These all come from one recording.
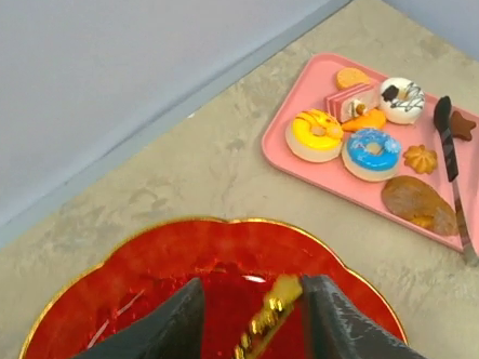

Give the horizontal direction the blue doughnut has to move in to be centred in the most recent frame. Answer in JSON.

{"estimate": "left"}

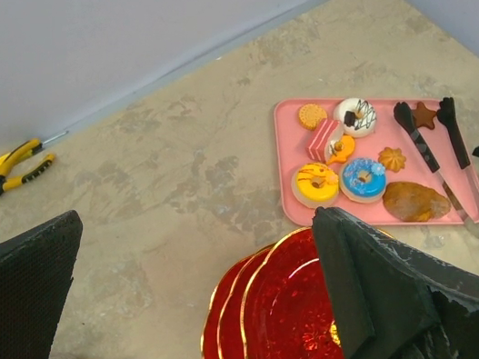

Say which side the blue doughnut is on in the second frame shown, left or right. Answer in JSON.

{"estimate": "right"}

